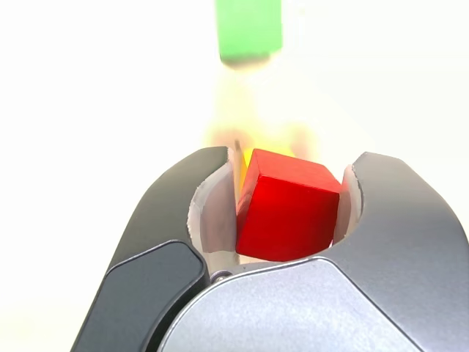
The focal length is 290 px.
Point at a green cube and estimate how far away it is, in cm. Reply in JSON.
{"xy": [249, 30], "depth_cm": 17.3}
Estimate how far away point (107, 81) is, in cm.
21.5
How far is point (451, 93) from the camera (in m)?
0.23
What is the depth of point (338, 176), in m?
0.25
